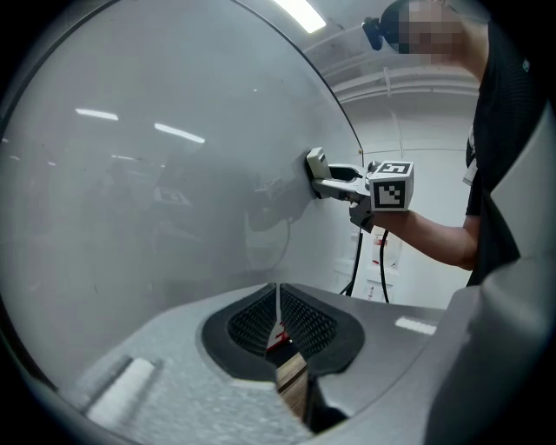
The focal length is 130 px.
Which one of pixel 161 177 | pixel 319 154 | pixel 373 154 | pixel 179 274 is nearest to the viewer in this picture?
pixel 161 177

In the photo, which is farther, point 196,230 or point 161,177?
point 196,230

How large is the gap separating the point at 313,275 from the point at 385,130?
2.134 meters

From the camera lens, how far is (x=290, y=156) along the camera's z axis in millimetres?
268

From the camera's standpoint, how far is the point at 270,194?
0.236 meters

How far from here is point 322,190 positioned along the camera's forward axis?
0.279 m

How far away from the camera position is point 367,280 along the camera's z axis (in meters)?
1.156

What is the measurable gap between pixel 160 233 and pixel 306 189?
297 millimetres

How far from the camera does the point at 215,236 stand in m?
0.170

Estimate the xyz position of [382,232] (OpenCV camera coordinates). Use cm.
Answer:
(106.5, 11.6, 113.6)

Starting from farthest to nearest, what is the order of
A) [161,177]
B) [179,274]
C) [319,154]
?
[319,154] → [179,274] → [161,177]

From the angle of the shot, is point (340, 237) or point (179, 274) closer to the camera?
point (179, 274)

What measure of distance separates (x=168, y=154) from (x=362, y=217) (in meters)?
0.361

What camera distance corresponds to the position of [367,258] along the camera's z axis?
122.1cm

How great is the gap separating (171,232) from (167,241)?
12 mm

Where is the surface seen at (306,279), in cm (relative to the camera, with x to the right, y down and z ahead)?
(7.7, 16.3, 34.4)

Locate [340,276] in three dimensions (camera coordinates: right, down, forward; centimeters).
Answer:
(29.8, 27.0, 57.4)

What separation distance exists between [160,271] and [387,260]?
1.587 m

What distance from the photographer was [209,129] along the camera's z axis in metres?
0.149

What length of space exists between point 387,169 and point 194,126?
0.313 meters

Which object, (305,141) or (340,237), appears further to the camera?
(340,237)

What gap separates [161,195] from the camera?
119 millimetres

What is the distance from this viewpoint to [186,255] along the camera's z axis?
0.473 feet
